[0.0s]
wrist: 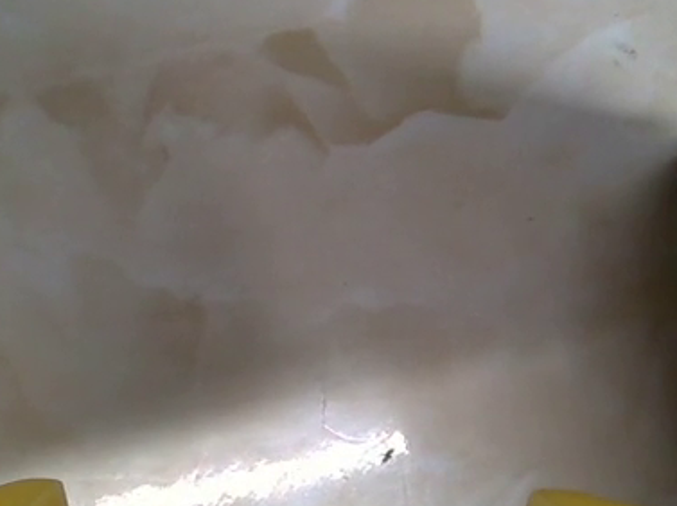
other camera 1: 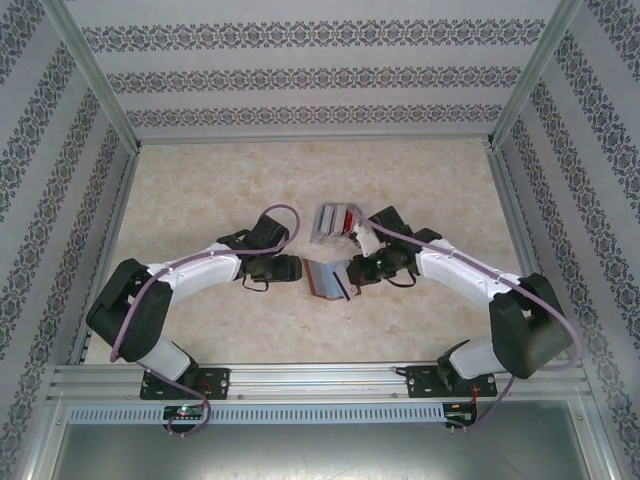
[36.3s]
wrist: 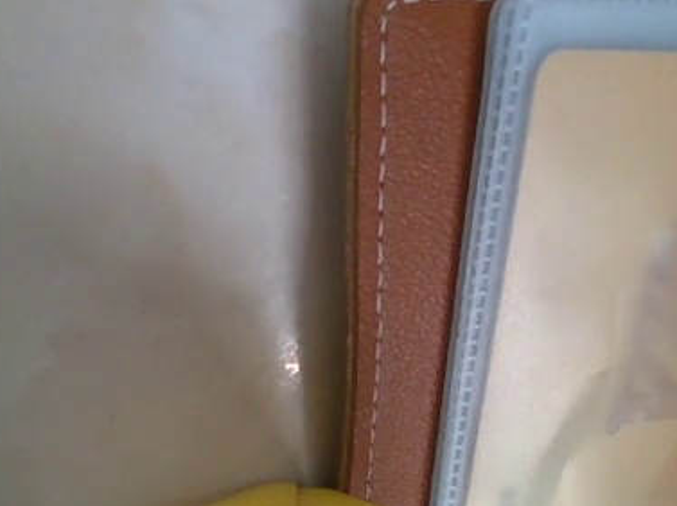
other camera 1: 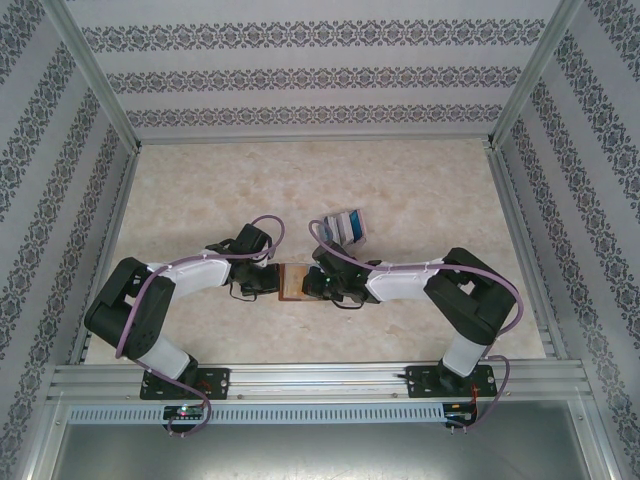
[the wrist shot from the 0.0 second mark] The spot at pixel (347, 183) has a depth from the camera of 123 mm.
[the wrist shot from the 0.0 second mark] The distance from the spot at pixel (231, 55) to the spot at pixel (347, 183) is 29 mm.
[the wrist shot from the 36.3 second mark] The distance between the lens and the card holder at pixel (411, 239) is 80 mm.
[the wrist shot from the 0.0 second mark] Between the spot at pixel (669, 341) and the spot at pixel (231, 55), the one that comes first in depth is the spot at pixel (231, 55).
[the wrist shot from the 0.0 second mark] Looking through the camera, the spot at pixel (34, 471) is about 110 mm away.
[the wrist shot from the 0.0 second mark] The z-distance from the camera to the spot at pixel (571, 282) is 143 mm.
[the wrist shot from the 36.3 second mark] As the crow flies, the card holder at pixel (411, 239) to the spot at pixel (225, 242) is 21 mm.
